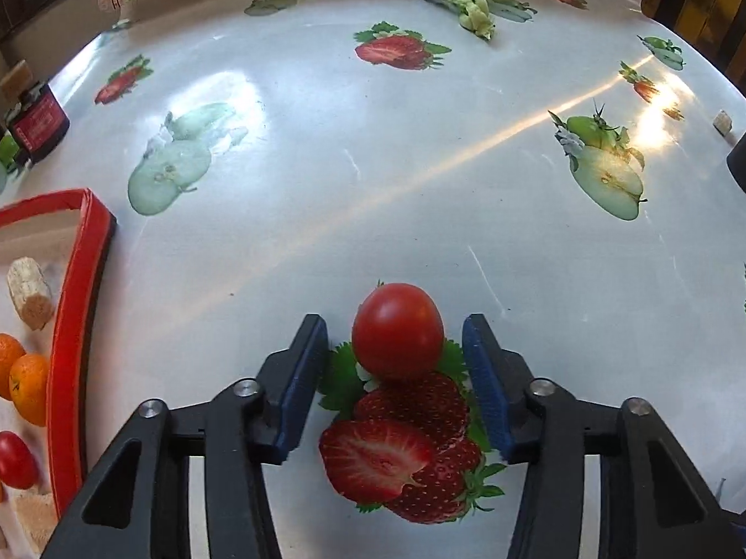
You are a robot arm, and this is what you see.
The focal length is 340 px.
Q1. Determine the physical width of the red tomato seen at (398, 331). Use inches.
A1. roughly 1.2 inches

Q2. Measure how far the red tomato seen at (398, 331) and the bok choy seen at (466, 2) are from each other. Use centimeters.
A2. roughly 30.7 centimeters

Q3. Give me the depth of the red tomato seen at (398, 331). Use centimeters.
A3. roughly 10.3 centimeters

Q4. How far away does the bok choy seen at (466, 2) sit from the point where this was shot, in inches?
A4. roughly 10.5 inches

